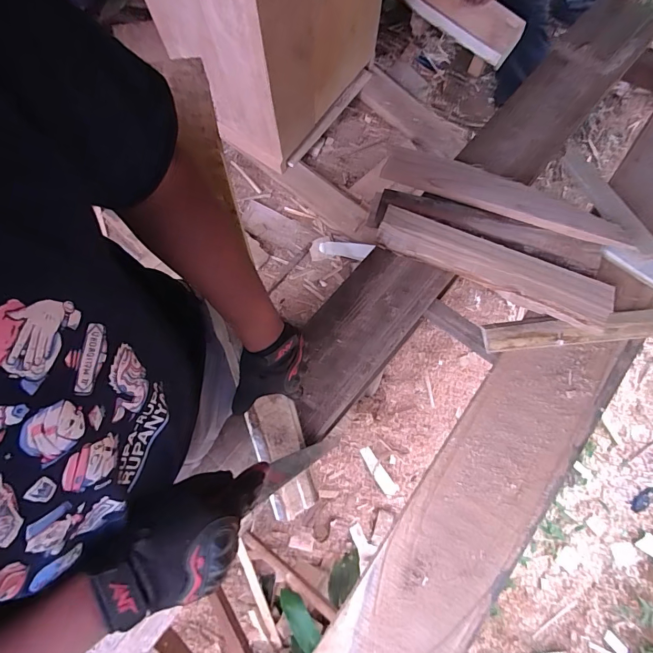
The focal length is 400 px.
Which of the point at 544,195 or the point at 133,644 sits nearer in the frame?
the point at 133,644

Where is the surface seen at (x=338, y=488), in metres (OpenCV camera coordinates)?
(0.041, 0.561, 1.383)

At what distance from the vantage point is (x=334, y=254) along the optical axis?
4.659ft

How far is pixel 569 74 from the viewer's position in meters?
0.857

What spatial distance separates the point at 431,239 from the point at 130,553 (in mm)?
626

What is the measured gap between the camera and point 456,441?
67.9 centimetres

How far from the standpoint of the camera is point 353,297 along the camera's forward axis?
75.4cm

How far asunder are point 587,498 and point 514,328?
158.1 cm

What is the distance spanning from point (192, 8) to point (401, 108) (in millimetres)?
821

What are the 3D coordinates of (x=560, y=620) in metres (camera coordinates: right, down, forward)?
(1.020, 1.284, 1.740)

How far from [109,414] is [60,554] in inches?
4.55

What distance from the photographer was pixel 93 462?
272 millimetres

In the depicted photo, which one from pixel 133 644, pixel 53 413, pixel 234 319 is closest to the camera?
pixel 53 413

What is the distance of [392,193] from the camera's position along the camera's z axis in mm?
767

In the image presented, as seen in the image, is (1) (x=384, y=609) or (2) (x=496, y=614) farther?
(2) (x=496, y=614)

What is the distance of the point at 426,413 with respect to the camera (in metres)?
1.424

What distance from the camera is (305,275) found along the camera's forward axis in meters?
1.466

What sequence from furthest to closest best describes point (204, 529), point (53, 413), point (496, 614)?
point (496, 614) → point (204, 529) → point (53, 413)

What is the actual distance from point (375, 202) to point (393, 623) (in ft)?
2.369

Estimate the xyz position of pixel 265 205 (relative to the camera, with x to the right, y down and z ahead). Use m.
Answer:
(-0.233, -0.461, 1.517)

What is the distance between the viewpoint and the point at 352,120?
5.208ft

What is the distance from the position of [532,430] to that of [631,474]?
1593 millimetres
